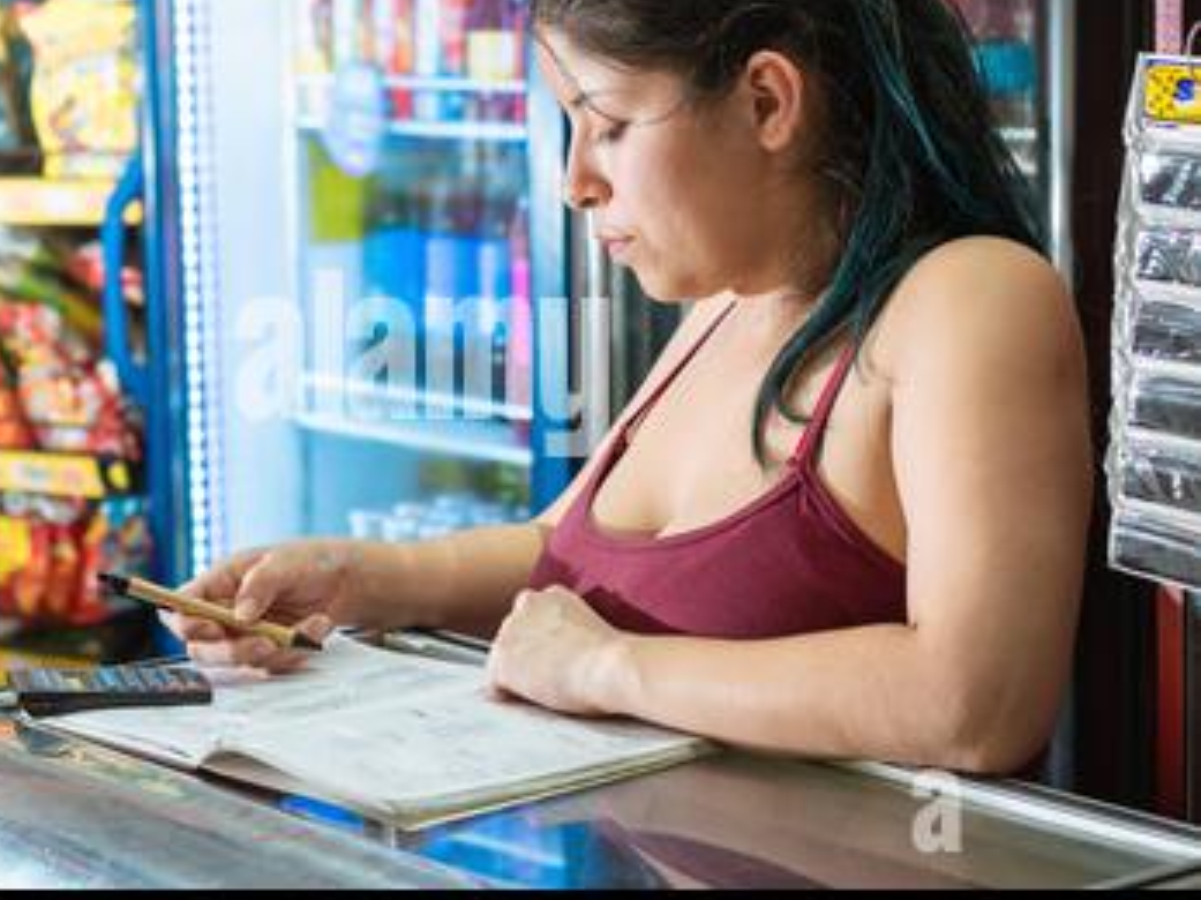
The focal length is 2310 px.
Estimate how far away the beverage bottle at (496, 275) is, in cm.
370.3
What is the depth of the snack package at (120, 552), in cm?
387.5
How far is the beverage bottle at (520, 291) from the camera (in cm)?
357.8
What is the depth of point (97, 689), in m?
1.654
